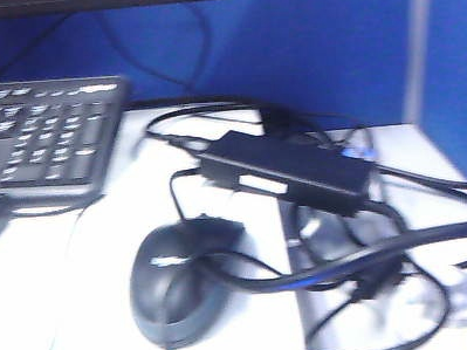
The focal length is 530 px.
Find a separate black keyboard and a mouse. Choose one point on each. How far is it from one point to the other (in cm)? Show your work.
Separate black keyboard: pixel (33, 141), depth ≈ 46.4 cm
Mouse: pixel (173, 317), depth ≈ 26.2 cm
Offset across the image ≈ 16.8 cm
Depth offset = 46.4 - 26.2 = 20.2 cm
Total distance = √(offset across the image² + depth offset²) = √(16.8² + 20.2²) = 26.3 cm
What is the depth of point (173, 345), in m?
0.265
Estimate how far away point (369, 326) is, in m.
0.337
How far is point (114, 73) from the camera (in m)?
0.651
